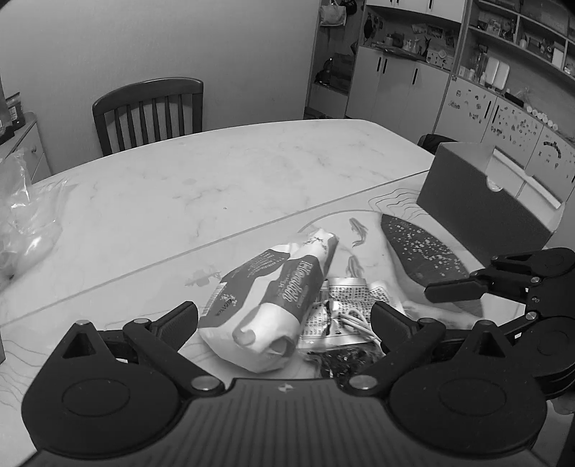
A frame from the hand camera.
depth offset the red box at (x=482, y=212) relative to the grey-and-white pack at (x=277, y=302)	13.5 centimeters
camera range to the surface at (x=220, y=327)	16.0 centimeters
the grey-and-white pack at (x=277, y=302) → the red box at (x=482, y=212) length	31.2 centimeters
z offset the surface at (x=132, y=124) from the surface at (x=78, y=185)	55.1 centimeters
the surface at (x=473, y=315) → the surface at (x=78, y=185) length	59.0 centimeters
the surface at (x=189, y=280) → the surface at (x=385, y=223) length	25.7 centimeters
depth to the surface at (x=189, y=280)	24.7 centimeters
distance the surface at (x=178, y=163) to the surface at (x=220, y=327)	32.8 centimeters
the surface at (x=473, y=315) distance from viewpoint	24.4 centimeters
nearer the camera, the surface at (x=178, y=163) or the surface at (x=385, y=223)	The surface at (x=385, y=223)
